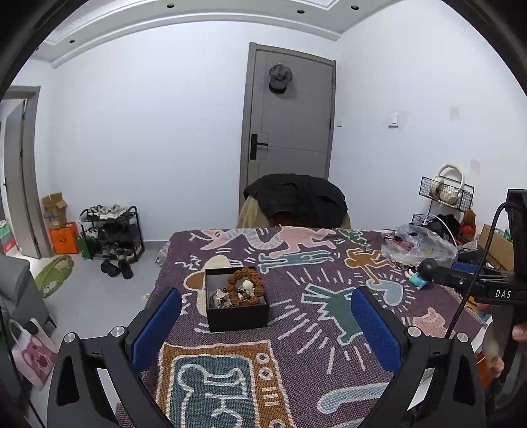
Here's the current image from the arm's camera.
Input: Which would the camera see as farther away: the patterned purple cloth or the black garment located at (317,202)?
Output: black garment
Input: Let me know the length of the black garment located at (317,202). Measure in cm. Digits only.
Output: 49.5
